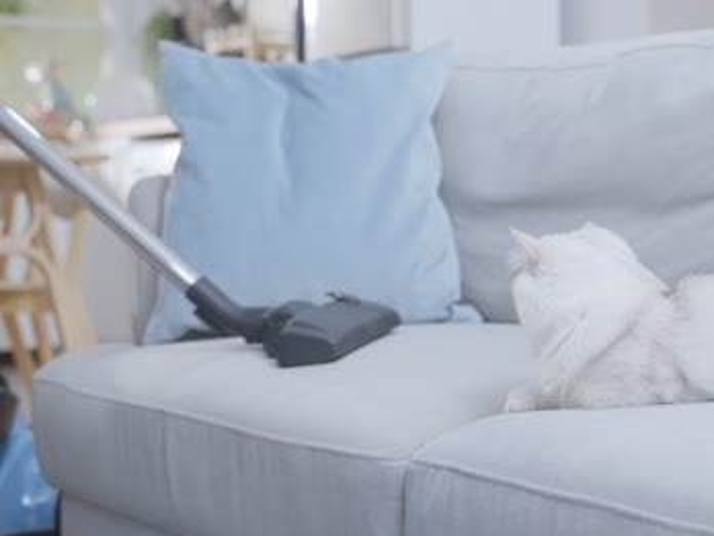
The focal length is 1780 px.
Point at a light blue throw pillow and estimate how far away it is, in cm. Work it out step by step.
Location: (308, 183)
Opposite edges: (177, 163), (444, 208)
Apparent span = √((444 − 177)² + (208 − 163)²) = 271 px
Physical span ≈ 41.1 cm
Distance from the camera = focal length × physical span / apparent span = 1780 × 41.1 / 271 = 270.0 cm
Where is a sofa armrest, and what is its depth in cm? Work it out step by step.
Location: (154, 220)
Opposite edges: (140, 341), (150, 177)
Apparent span = √((150 − 140)² + (341 − 177)²) = 164 px
Physical span ≈ 25.9 cm
Distance from the camera = focal length × physical span / apparent span = 1780 × 25.9 / 164 = 281.1 cm
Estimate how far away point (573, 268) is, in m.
2.114
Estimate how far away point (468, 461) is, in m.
1.964
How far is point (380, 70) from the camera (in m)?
2.764
